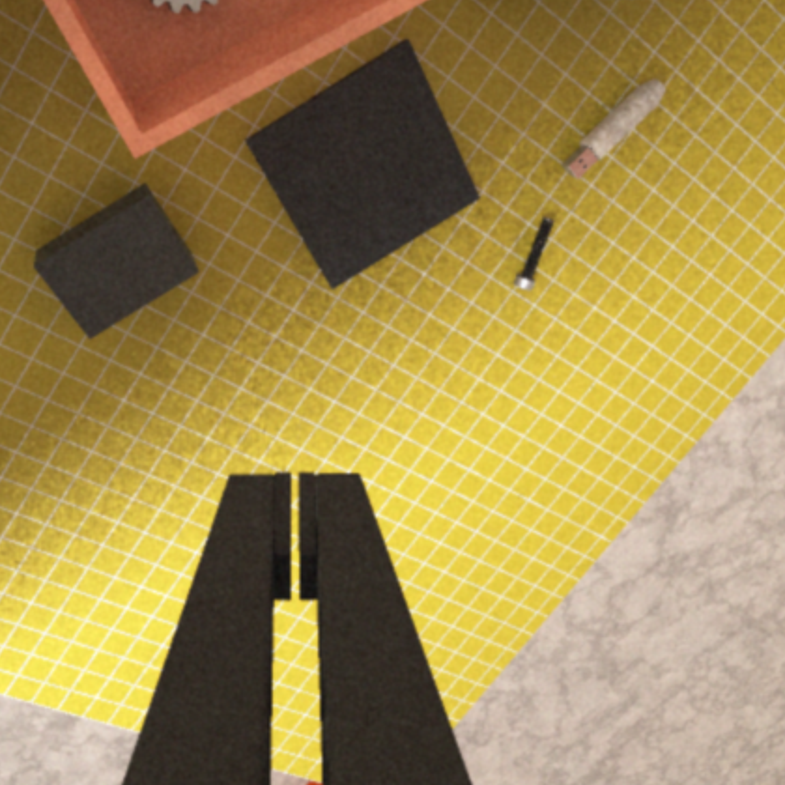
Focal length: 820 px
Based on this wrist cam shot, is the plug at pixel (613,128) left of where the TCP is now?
no
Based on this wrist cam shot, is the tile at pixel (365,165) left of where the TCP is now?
no
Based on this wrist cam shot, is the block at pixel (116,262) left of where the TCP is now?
yes
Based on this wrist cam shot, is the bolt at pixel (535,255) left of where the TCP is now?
no
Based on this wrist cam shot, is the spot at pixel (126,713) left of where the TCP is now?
yes
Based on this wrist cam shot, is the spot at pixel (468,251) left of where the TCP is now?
no
